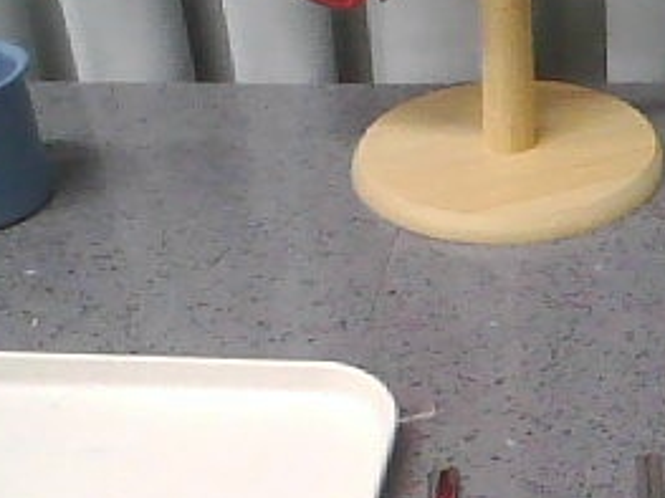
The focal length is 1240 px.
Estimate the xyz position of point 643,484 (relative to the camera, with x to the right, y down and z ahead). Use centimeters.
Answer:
(10.1, 7.7, 39.7)

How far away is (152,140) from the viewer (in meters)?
0.654

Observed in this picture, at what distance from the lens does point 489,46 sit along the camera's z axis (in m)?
0.564

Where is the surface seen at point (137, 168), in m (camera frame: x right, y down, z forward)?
(-0.094, -0.039, 0.631)

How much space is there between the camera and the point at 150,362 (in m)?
0.467

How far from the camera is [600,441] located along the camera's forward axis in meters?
0.418

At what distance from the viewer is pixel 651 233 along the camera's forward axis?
52.8 centimetres

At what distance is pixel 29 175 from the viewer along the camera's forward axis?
59.5 centimetres

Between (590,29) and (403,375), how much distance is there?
0.298 metres

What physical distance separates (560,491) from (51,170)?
0.339 metres

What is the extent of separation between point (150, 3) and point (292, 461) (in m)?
0.360

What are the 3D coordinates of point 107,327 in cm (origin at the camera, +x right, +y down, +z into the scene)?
(-8.9, 3.2, 51.3)

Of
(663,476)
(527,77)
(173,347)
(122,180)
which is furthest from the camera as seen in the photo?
(122,180)

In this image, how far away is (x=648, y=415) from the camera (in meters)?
0.427

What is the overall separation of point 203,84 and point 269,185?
0.435 ft

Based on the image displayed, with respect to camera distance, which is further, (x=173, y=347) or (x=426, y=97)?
(x=426, y=97)

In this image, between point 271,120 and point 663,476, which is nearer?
point 663,476

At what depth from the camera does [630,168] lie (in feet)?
1.822

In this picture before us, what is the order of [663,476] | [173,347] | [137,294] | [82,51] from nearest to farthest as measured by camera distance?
[663,476] → [173,347] → [137,294] → [82,51]

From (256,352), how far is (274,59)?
0.262m

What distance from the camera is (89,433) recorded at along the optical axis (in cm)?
45.3

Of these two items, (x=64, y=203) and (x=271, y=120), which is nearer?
(x=64, y=203)

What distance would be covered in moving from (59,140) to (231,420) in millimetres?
266
